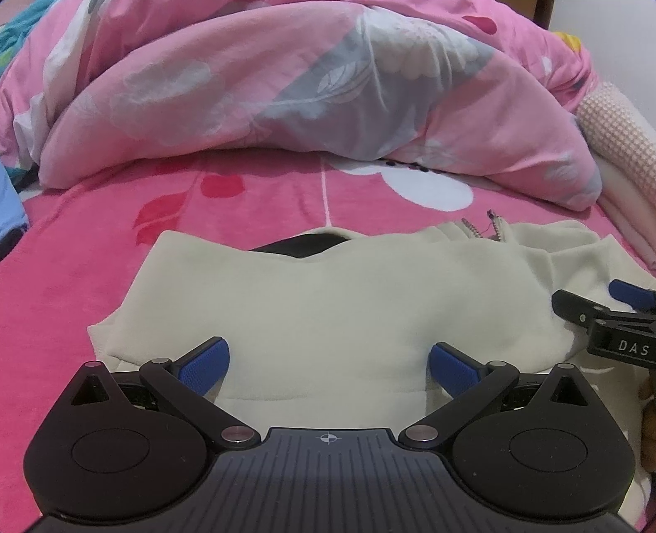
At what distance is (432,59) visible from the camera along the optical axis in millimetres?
241

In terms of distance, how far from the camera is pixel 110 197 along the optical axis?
25.4cm

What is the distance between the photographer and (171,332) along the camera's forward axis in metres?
0.138

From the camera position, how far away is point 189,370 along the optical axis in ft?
0.321

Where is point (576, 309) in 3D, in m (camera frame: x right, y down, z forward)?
(0.161, 0.027, 0.153)

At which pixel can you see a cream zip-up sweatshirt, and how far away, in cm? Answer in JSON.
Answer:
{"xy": [329, 305], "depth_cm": 16.1}

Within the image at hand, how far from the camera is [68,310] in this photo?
0.160 metres

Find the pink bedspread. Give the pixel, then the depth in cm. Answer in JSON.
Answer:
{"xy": [79, 264], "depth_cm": 19.1}

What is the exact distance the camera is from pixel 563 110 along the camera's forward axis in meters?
0.275

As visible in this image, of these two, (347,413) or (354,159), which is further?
(354,159)

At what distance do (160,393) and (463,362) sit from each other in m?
0.103

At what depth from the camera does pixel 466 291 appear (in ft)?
0.512

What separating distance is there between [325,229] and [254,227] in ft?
0.222

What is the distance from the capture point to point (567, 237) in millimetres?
193

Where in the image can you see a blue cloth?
[7, 205]

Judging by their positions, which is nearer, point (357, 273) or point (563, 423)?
point (563, 423)

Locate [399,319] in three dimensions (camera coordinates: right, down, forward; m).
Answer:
(0.036, 0.027, 0.152)

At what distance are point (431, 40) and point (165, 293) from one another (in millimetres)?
310

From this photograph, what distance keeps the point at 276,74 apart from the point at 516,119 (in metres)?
0.256
